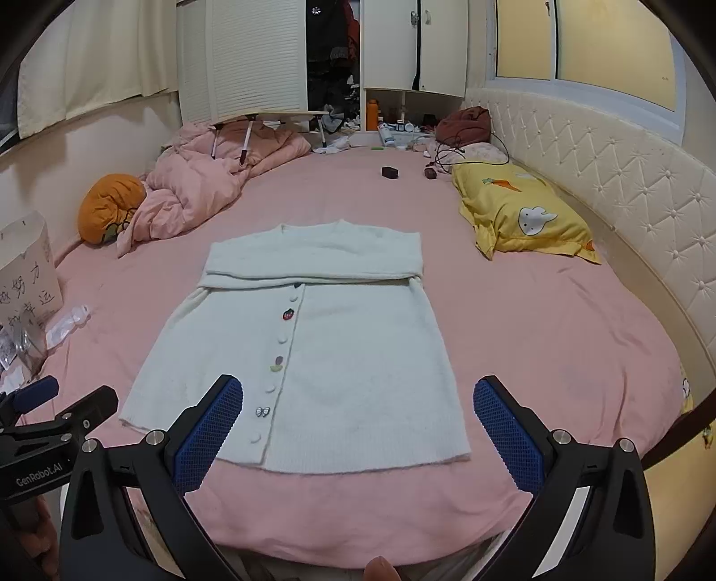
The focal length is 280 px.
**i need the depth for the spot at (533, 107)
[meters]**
Roughly 0.737 meters from the viewpoint.

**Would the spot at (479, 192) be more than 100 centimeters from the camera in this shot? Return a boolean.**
false

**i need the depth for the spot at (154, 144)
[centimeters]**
114.7 centimeters or so.

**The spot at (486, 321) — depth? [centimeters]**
About 44.5 centimeters from the camera.

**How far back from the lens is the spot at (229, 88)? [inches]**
It's about 48.0 inches away.

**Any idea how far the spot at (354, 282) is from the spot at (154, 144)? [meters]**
They're about 1.681 meters apart.

